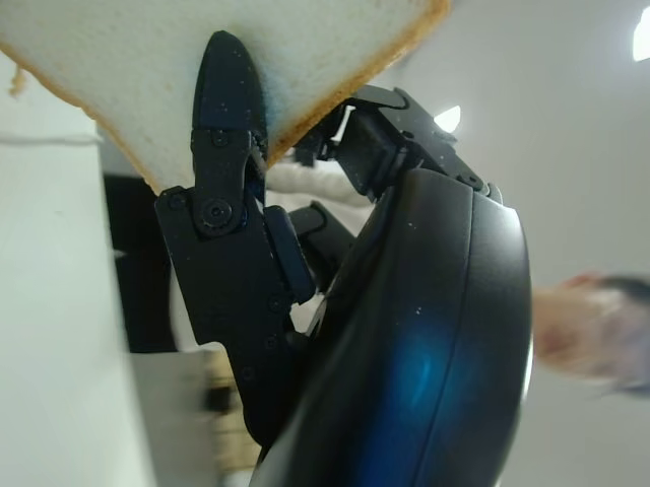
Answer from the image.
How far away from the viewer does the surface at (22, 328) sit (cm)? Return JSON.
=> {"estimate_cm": 26.2}
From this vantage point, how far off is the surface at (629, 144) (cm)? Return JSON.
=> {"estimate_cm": 125.0}
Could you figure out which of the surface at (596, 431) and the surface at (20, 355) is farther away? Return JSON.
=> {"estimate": "surface at (596, 431)"}
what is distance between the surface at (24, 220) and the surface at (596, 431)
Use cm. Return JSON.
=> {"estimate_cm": 198.6}
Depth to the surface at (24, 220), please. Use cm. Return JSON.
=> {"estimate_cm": 28.0}
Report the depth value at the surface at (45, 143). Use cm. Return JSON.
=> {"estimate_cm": 31.5}
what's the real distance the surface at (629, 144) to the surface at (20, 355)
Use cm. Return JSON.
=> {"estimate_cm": 193.8}
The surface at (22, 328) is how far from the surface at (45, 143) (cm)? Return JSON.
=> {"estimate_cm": 18.8}
